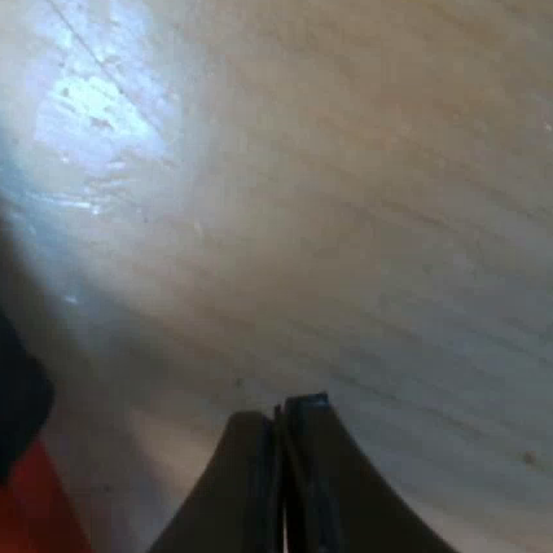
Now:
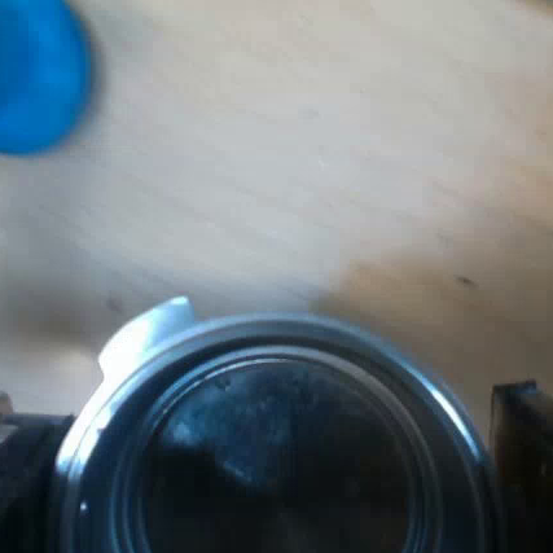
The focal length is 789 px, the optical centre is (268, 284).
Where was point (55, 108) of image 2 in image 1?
out of view
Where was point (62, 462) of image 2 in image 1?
out of view
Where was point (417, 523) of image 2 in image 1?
out of view
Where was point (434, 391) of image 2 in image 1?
out of view
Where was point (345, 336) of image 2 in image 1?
out of view
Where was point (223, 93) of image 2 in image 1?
out of view
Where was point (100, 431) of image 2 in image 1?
out of view
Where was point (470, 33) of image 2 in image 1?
out of view
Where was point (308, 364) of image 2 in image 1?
out of view
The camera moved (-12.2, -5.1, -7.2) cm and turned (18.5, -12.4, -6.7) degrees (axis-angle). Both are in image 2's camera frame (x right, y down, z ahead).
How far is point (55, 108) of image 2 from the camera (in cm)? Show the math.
Same point in image 1: out of view, so can't triangulate
Depth by eye ≈ 22.3 cm
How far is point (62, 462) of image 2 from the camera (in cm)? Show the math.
Same point in image 1: out of view, so can't triangulate
Depth by eye ≈ 10.6 cm
